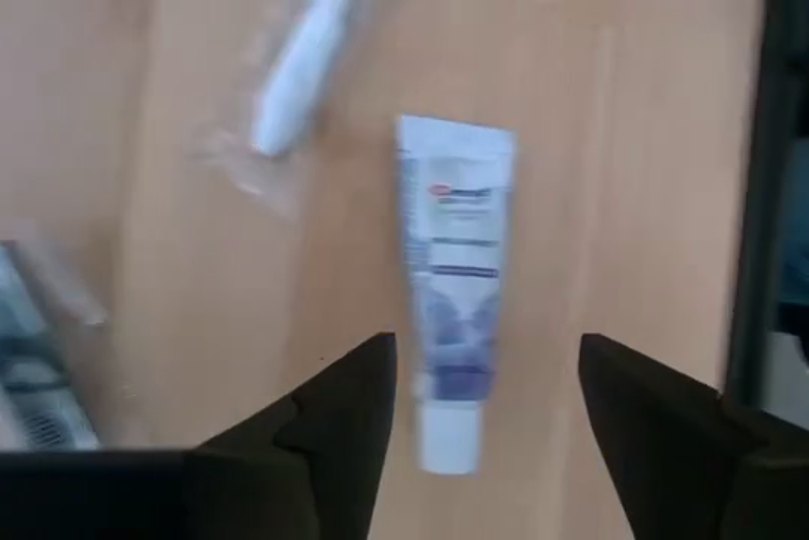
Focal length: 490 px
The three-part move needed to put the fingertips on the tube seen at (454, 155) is 0.008 m left, 0.039 m up and 0.054 m forward.
